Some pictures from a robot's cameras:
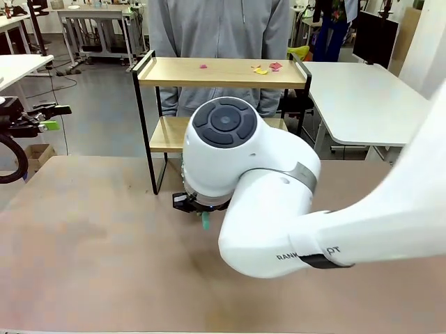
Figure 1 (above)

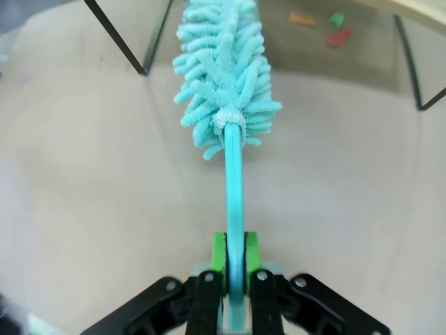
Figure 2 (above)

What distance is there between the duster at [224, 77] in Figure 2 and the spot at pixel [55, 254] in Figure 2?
approx. 339 mm

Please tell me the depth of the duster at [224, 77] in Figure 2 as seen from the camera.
approx. 138 mm

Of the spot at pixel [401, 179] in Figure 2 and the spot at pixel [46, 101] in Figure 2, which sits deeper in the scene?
the spot at pixel [46, 101] in Figure 2

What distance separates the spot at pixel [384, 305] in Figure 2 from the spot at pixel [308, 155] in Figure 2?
approx. 221 mm

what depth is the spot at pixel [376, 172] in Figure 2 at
approx. 270 mm

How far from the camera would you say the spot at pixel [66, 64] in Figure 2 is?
approx. 348 mm

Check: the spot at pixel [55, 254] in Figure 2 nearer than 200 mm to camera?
no

